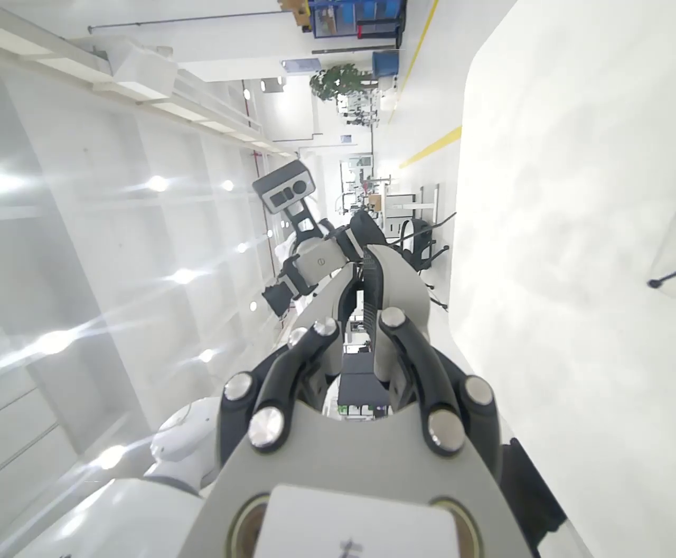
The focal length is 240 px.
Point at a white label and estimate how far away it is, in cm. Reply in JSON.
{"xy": [359, 523], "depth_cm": 4.6}
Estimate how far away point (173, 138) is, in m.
4.452
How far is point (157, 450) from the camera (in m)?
0.408
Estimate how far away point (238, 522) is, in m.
0.047
